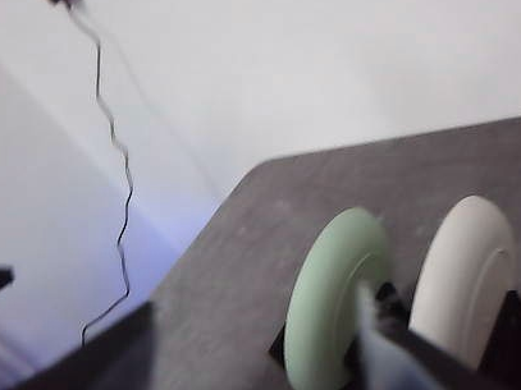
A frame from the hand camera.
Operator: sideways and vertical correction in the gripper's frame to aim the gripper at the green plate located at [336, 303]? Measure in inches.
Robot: Right by 2.7 in, down by 7.8 in.
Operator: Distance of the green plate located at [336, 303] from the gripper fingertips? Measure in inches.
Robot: 15.7 in.
